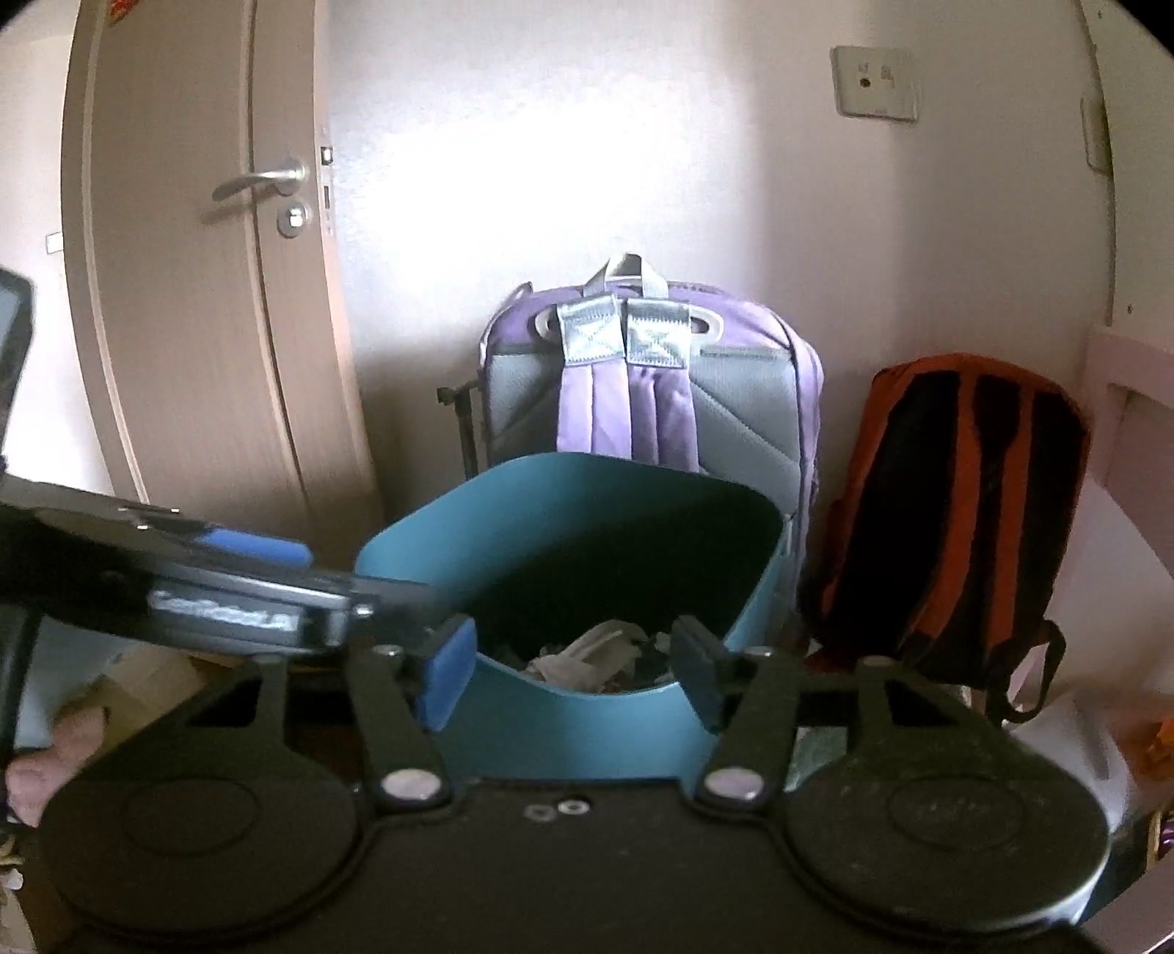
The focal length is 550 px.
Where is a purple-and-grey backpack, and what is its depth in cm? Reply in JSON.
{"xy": [637, 365], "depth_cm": 42.4}
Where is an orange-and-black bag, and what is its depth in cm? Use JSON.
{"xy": [952, 521], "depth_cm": 44.7}
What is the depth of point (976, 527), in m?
0.44
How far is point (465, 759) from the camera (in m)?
0.29
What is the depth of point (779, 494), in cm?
44.4
